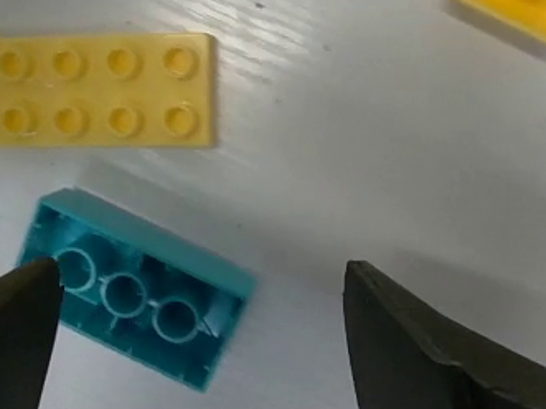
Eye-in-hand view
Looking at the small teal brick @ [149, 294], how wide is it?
1.4 inches

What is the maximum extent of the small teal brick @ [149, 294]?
2.5 inches

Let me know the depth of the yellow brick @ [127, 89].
7.2 inches

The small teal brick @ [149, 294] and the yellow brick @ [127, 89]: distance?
2.2 inches

